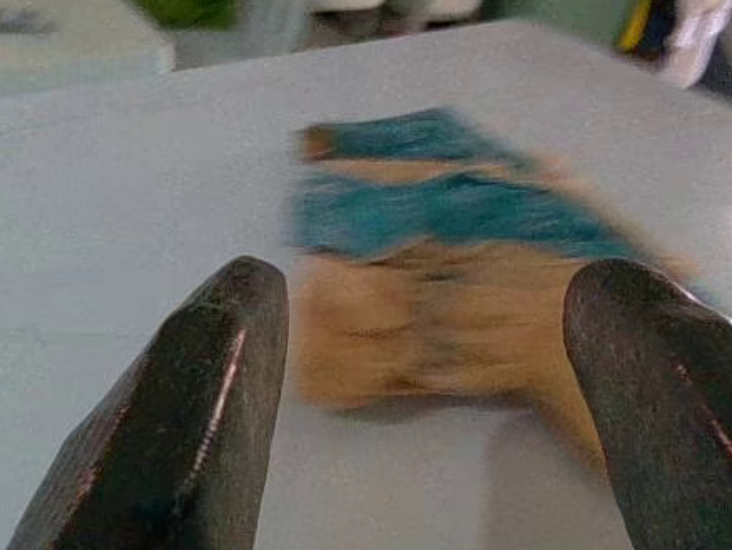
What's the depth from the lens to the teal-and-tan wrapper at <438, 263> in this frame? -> 16.9 centimeters from the camera.
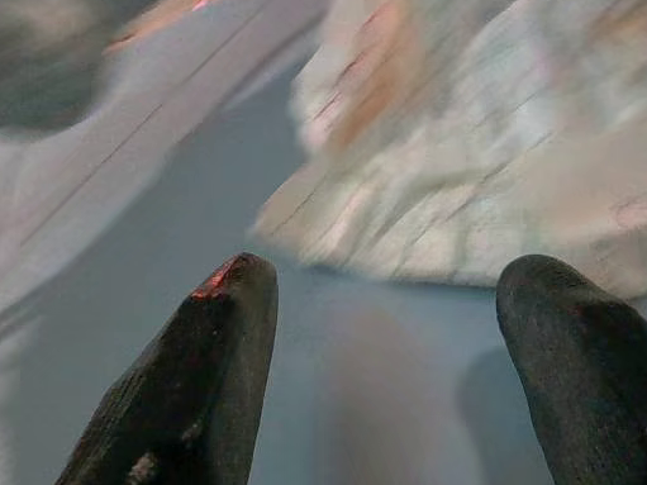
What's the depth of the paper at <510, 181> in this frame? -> 12.2 centimeters from the camera.
